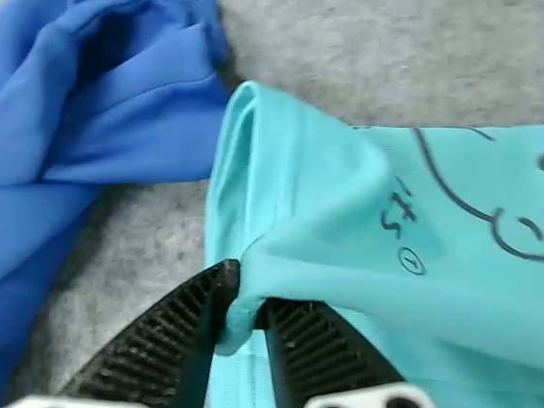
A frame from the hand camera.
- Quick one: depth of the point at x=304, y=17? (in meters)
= 0.193
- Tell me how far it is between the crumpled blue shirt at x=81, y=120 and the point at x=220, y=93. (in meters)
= 0.051
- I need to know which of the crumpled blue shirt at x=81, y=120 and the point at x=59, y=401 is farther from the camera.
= crumpled blue shirt at x=81, y=120
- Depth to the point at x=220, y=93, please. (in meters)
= 0.166
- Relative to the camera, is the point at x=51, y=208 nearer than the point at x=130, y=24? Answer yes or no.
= yes
